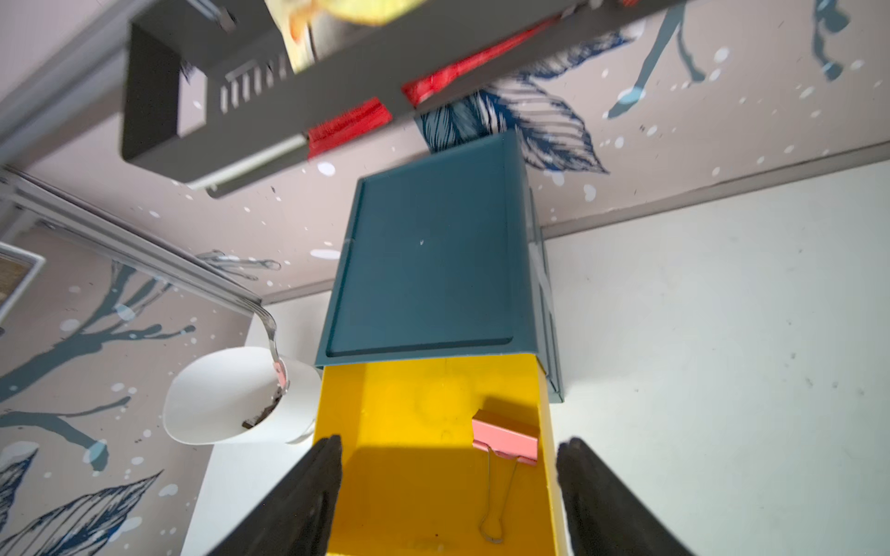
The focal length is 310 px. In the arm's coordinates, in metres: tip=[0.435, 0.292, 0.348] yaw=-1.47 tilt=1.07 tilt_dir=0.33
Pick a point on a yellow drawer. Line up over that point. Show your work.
Yellow drawer: at (410, 399)
Spot straight below the gripper: (535, 474)
Offset right in the picture ≈ -0.106 m
Offset up in the picture ≈ 0.056 m
Picture right, in the arm's axes = (cos(yaw), sin(yaw)) = (cos(-1.47), sin(-1.47)) = (0.101, -0.995)
Picture up, in the arm's axes = (-sin(yaw), cos(yaw)) = (0.995, 0.101)
Move = offset right · picture right + offset up · picture up = -0.106 · (0.101, -0.995) + 0.056 · (0.995, 0.101) = (0.045, 0.111) m
Goal = tip + move = (0.435, 0.292) + (0.045, 0.111) = (0.480, 0.403) m
Distance to move = √(0.045² + 0.111²) = 0.120 m
Already lined up (within 0.02 m)? 0.120 ≥ 0.02, so no
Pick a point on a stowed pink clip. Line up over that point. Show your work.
Stowed pink clip: at (505, 437)
Spot straight below the gripper: (535, 474)
Offset right in the picture ≈ -0.017 m
Offset up in the picture ≈ 0.022 m
Picture right, in the arm's axes = (cos(yaw), sin(yaw)) = (cos(-1.47), sin(-1.47)) = (0.101, -0.995)
Picture up, in the arm's axes = (-sin(yaw), cos(yaw)) = (0.995, 0.101)
Move = offset right · picture right + offset up · picture up = -0.017 · (0.101, -0.995) + 0.022 · (0.995, 0.101) = (0.020, 0.019) m
Goal = tip + move = (0.435, 0.292) + (0.020, 0.019) = (0.455, 0.311) m
Distance to move = √(0.020² + 0.019²) = 0.028 m
Already lined up (within 0.02 m)? 0.028 ≥ 0.02, so no
